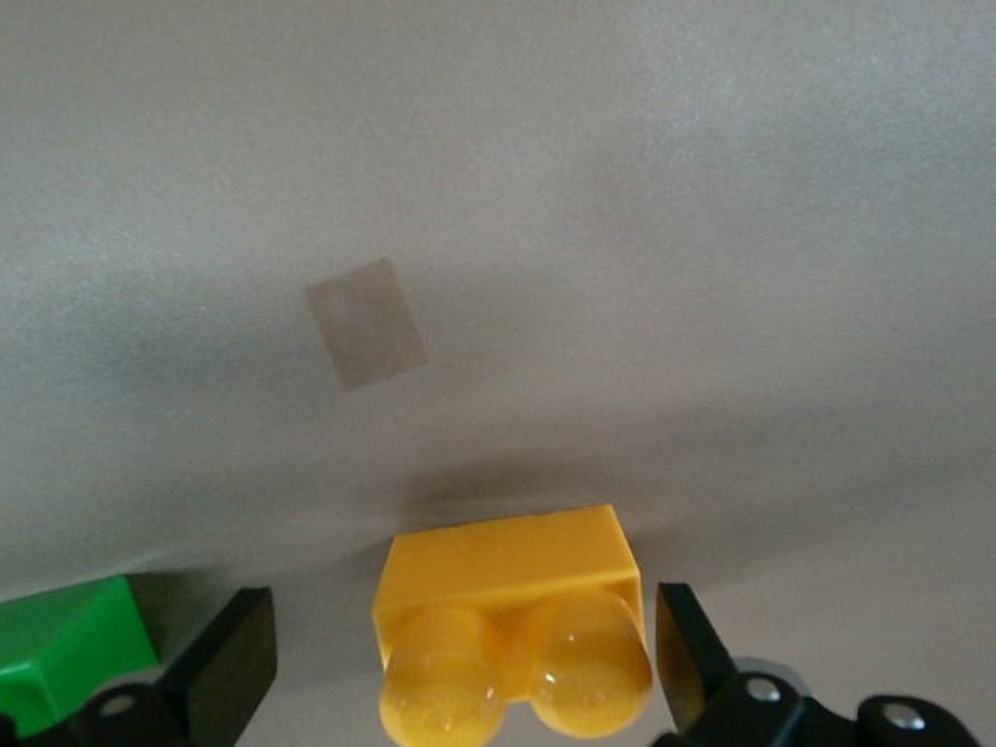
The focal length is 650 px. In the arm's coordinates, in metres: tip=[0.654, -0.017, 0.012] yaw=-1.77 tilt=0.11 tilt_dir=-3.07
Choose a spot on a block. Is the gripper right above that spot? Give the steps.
Block: at (498, 612)
Where the gripper would land: (468, 598)
Error right in the picture: about 0.007 m
Error up in the picture: about 0.004 m
Picture right, in the arm's axes = (cos(yaw), sin(yaw)) = (cos(-1.77), sin(-1.77)) = (-0.198, -0.980)
Picture up, in the arm's axes = (-sin(yaw), cos(yaw)) = (0.980, -0.198)
Move = error right * picture right + error up * picture up = 0.007 * (-0.198, -0.980) + 0.004 * (0.980, -0.198) = (0.003, -0.008) m
Target = tip + move = (0.654, -0.017) + (0.003, -0.008) = (0.657, -0.025) m
Length of the move = sqrt(0.003^2 + (-0.008)^2) = 0.009 m
Lined up (within 0.02 m)? 0.009 < 0.02, so yes
